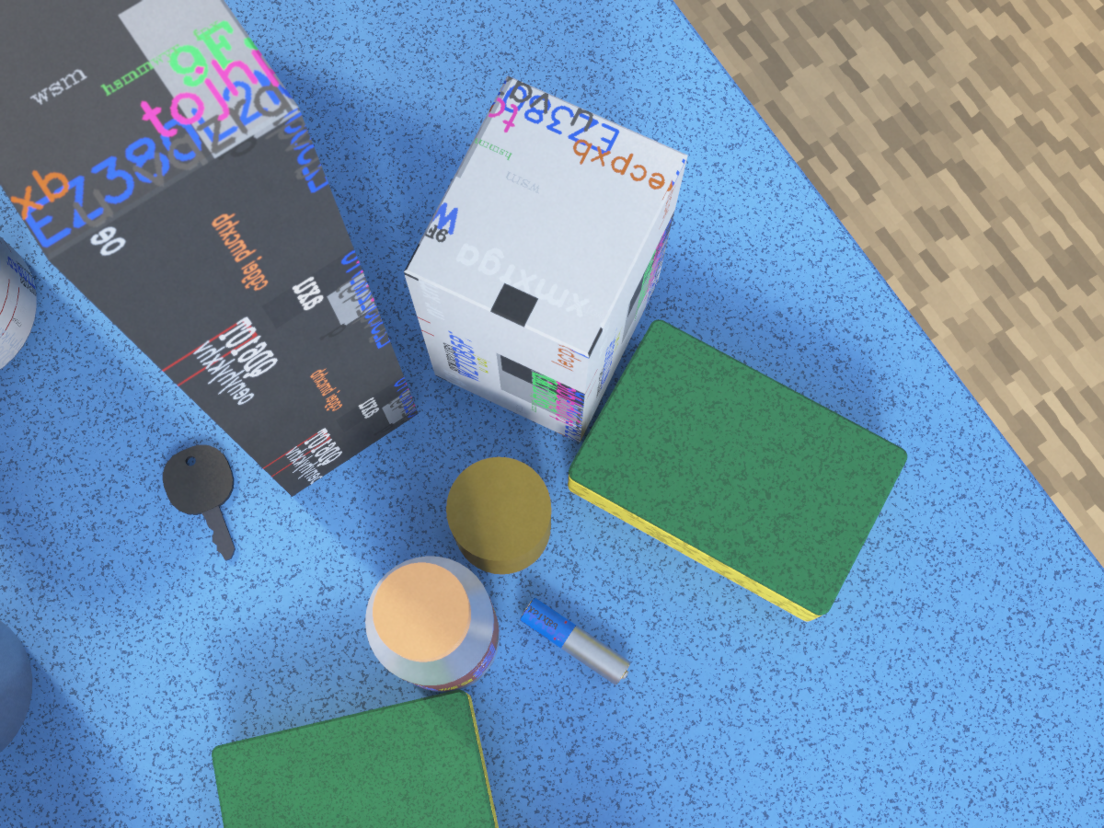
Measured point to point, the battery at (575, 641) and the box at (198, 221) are 10.6 inches apart.
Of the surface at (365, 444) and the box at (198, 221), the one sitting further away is the surface at (365, 444).
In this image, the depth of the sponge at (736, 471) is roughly 20.5 inches.
